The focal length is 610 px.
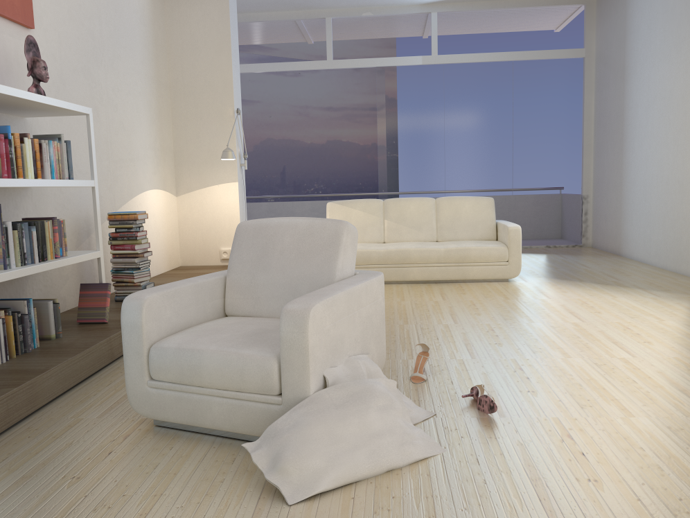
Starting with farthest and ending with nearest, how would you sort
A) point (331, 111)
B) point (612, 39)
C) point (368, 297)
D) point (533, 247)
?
point (331, 111) > point (533, 247) > point (612, 39) > point (368, 297)

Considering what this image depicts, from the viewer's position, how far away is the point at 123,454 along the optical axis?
7.79 feet

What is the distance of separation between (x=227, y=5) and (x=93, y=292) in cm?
391

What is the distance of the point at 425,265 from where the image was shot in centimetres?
621

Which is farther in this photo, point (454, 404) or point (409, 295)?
point (409, 295)

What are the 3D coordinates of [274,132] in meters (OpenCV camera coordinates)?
(-1.63, -2.92, 14.21)

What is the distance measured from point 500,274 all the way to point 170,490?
4665 millimetres

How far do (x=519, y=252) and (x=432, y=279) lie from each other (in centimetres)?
90

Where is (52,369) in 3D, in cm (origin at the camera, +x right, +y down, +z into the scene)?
(-143, 54, 300)

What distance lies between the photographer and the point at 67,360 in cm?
314

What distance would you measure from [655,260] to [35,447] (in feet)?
21.6

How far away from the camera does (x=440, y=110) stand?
9.10 metres

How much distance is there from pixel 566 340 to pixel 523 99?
598cm

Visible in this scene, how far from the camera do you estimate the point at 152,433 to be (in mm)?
2577

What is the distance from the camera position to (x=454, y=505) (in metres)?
1.93

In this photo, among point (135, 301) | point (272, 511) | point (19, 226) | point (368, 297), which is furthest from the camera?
point (19, 226)

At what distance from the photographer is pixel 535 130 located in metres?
9.04

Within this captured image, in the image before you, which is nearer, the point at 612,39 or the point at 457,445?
the point at 457,445

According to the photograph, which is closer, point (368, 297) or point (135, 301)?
point (135, 301)

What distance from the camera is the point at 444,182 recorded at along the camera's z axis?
922cm

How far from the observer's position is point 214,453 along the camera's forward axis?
2361mm

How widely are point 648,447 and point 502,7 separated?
790cm

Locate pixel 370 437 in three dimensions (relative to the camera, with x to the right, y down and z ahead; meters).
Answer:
(0.09, 0.64, 2.19)
